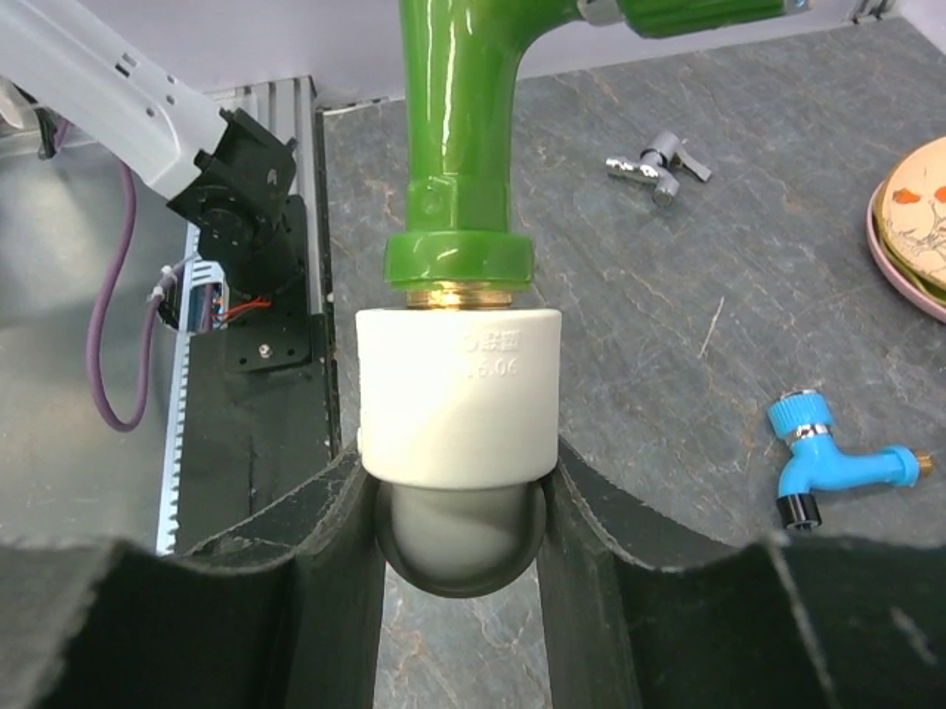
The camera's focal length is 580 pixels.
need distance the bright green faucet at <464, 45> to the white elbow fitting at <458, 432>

0.065 metres

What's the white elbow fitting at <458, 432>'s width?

0.037 metres

